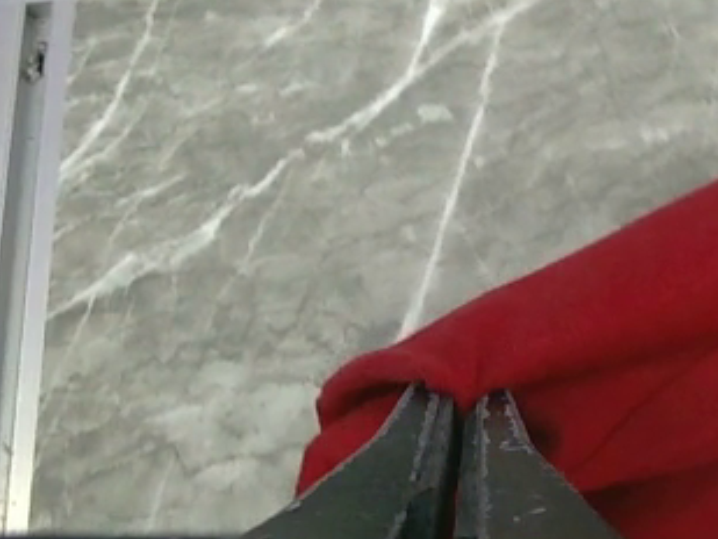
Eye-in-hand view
In three-dimensional space, how far apart are pixel (633,33) and pixel (112,351) (mm)? No need to be exact. Leave out the unit.
Answer: 160
In three-dimensional space, how far apart are pixel (338,10) and pixel (275,31) (mm)? No need to be exact. Leave out the unit.
Answer: 18
In three-dimensional space, how far apart are pixel (514,10) and pixel (8,519) (mm)? No need to be exact. Leave out the unit.
Answer: 190
What's the z-distance of pixel (417,368) from the camera (mm)? No need to be exact. Leave out the unit.
Answer: 144
Need depth of pixel (514,10) from the camera. Use mm. No need to be exact. Leave out the unit.
Answer: 247
Are the camera and pixel (8,519) separated by more than 100 mm? Return a boolean.
Answer: True
